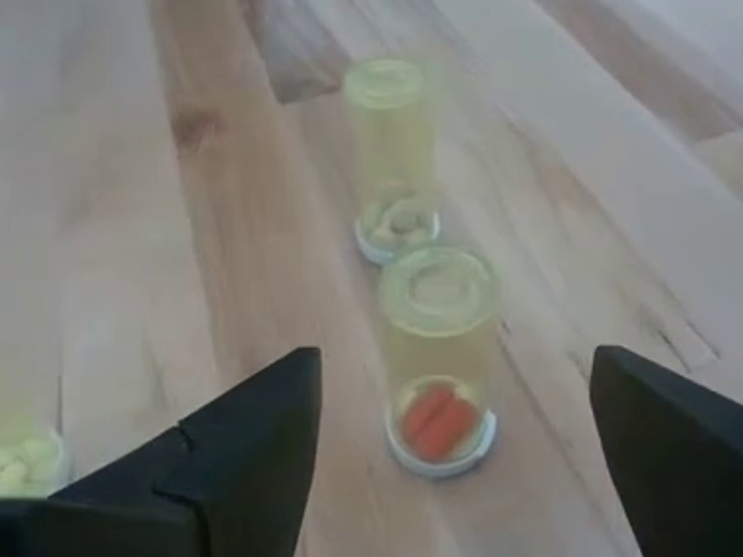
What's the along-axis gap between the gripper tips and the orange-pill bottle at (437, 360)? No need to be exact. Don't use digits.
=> Fifteen millimetres
